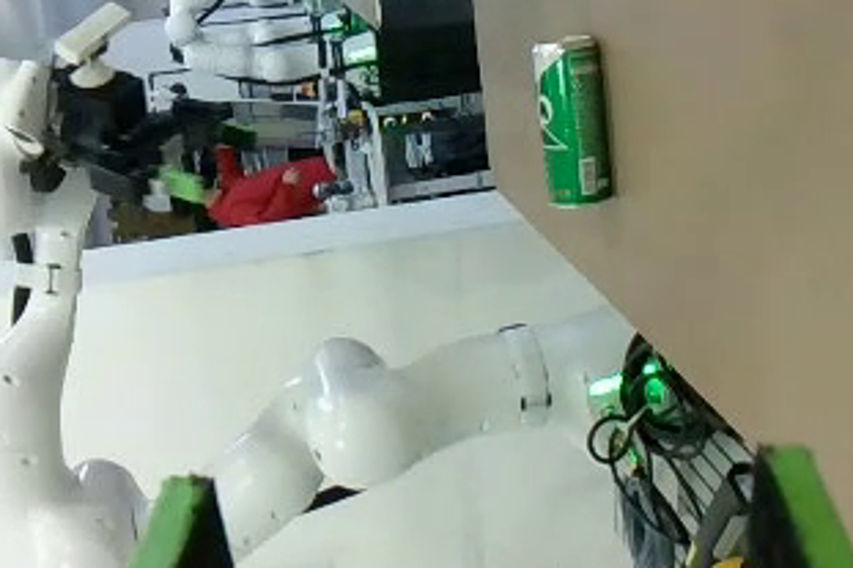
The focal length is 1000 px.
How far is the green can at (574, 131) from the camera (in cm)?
77.4
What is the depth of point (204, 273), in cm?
176.6
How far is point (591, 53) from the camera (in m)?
0.745
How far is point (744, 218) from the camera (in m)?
0.550
